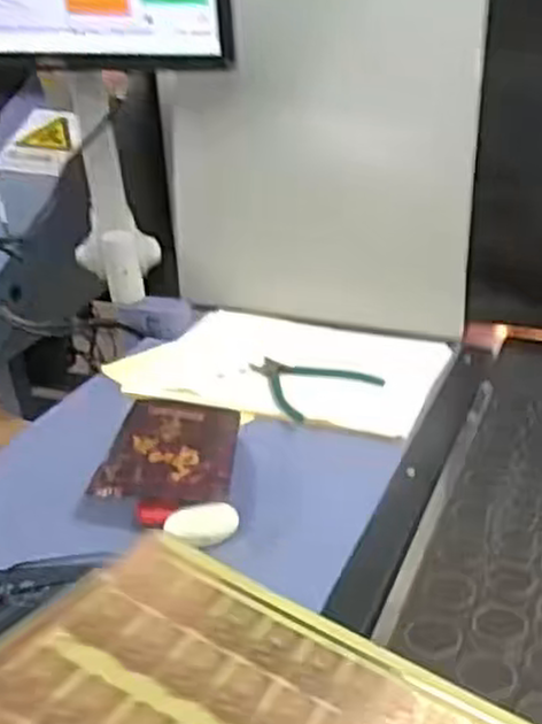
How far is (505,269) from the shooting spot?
995 mm

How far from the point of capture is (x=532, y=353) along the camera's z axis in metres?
1.002

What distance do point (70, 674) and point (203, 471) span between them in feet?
1.301

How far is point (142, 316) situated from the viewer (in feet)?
3.523

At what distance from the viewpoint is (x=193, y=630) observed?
0.434 m

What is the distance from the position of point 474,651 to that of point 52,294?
147.9 centimetres

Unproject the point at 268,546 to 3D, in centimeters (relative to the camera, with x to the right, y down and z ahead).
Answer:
(-0.3, 16.3, 72.9)

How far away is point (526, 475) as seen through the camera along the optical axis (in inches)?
29.74

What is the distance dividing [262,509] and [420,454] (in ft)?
0.537

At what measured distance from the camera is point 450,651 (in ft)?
1.812

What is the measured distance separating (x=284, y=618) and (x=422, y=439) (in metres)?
0.388

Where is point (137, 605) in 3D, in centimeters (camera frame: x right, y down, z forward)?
(-7.1, 12.9, 43.9)

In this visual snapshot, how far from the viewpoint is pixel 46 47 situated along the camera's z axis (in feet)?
3.163

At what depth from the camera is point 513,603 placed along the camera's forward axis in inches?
23.48

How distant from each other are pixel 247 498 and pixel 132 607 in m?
0.339

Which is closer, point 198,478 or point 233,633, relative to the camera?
point 233,633

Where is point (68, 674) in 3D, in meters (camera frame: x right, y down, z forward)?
(-0.093, 0.143, 0.379)

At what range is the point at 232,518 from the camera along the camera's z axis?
73.3 cm

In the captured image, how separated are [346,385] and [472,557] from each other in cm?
30.9
